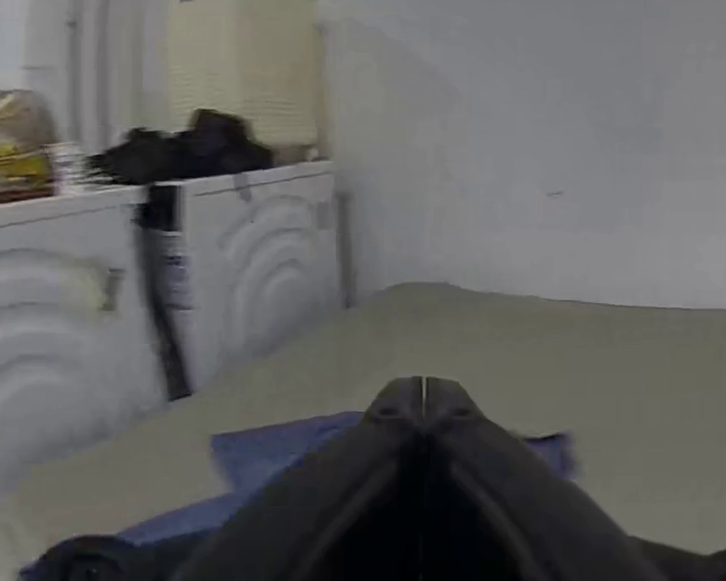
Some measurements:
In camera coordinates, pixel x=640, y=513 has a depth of 0.445 meters.
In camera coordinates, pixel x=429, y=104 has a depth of 1.249 meters.
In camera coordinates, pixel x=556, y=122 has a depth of 1.093 meters.
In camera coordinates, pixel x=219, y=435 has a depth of 0.672 meters.
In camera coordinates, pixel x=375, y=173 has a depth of 1.394 meters.
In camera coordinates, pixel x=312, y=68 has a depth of 1.284 meters.
